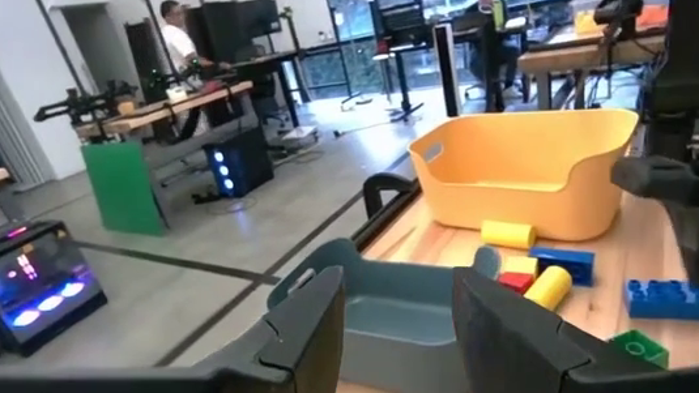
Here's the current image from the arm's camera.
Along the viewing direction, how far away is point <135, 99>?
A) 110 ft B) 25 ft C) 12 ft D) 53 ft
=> C) 12 ft
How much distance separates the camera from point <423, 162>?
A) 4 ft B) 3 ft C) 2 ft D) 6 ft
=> C) 2 ft
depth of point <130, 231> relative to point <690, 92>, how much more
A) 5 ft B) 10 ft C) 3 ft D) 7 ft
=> B) 10 ft
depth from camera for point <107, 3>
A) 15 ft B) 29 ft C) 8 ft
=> A) 15 ft
